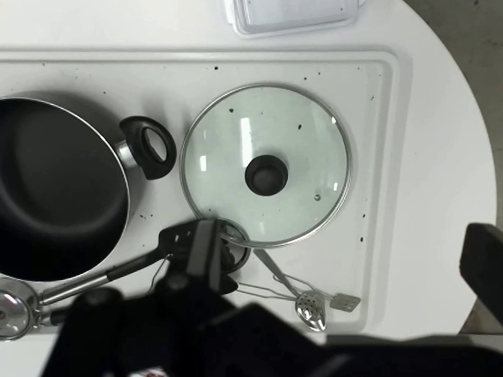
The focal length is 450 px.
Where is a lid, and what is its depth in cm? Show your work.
Pixel: (267, 155)
Opposite edges: (202, 112), (330, 217)
Size in the image = √((330 - 202)² + (217 - 112)²) = 166 px
Actual size ≈ 24.4 cm
Distance = focal length · actual size / size in the image = 450 · 24.4 / 166 = 66.1 cm
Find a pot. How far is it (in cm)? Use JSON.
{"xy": [34, 155], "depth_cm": 64.2}
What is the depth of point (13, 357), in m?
0.770
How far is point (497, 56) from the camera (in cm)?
132.0
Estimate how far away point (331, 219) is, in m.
0.669
